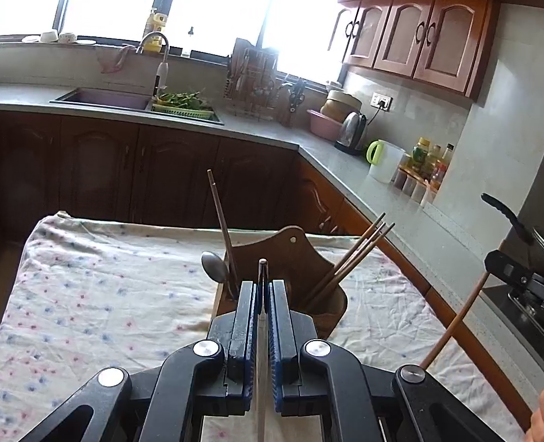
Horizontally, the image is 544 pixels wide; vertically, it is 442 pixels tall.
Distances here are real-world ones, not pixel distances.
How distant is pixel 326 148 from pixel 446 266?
0.96 meters

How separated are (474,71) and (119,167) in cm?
143.6

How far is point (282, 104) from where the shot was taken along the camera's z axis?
1.66m

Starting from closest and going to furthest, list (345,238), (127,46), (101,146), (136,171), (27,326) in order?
(27,326)
(345,238)
(101,146)
(136,171)
(127,46)

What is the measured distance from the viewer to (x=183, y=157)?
1.26 meters

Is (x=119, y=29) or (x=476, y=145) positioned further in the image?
(x=119, y=29)

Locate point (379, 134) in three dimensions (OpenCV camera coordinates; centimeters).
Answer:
(62.9, -49.8, 166.2)

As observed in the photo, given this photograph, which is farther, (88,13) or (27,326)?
(88,13)

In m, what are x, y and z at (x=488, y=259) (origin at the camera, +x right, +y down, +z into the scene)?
(0.170, 0.031, 0.197)

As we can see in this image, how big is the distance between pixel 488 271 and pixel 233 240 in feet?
1.60

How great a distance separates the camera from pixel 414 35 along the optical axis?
104.8cm

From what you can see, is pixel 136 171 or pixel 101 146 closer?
pixel 101 146

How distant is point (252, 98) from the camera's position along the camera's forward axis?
1.58 m

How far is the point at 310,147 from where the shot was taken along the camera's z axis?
140.3 cm

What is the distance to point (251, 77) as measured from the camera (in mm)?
1510

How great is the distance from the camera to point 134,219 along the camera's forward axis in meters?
1.34

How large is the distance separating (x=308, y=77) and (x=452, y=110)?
107.2 centimetres

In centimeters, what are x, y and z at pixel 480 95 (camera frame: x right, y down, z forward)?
(73.6, -42.7, 83.0)

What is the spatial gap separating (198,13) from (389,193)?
152.5 centimetres

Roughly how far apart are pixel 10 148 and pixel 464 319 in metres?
1.70

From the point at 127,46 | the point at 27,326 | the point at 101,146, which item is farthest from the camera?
the point at 127,46

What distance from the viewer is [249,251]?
1.194ft

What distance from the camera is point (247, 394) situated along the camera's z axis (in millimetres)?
67
